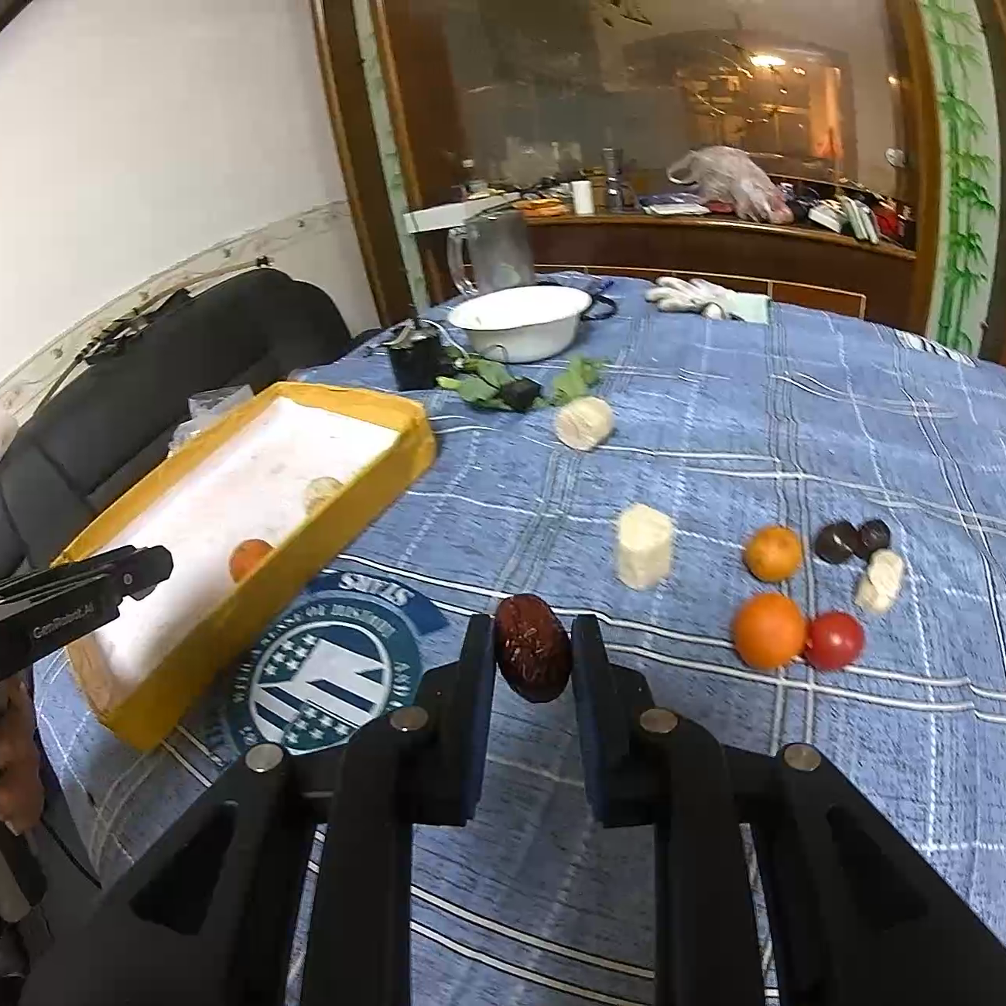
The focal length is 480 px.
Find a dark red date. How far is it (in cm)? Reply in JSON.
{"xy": [533, 651], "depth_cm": 11.0}
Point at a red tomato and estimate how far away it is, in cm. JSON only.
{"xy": [835, 639], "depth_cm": 17.7}
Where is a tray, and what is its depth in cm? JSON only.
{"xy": [350, 395], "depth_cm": 39.9}
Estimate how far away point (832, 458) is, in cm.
30.2
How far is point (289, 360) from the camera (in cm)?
112.0
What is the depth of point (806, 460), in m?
0.304
